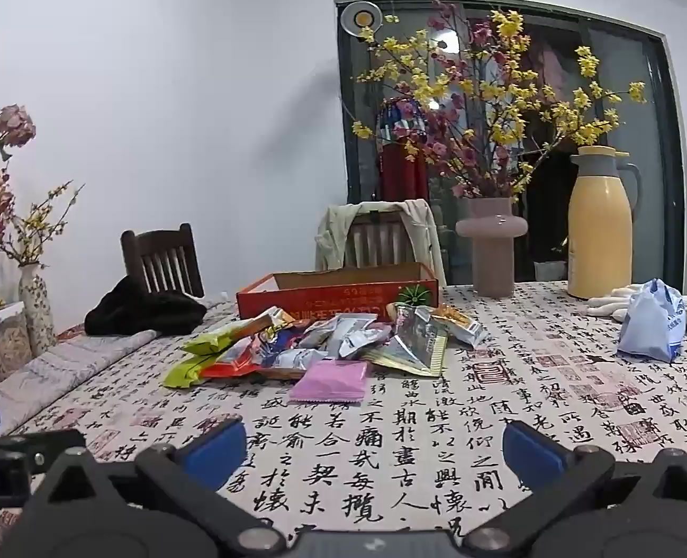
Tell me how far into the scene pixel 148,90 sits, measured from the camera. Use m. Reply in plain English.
The depth is 1.2 m.
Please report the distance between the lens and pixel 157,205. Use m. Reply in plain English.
I'd estimate 1.3 m.
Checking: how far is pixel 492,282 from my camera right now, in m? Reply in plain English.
That's 0.7 m.
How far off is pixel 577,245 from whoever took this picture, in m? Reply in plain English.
Approximately 0.7 m.
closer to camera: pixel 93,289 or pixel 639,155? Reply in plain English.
Going with pixel 93,289.
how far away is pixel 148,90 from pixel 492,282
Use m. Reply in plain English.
They're about 1.4 m apart.
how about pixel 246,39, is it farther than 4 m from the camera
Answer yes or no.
No.
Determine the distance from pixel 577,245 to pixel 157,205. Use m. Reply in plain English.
Somewhere around 1.3 m.
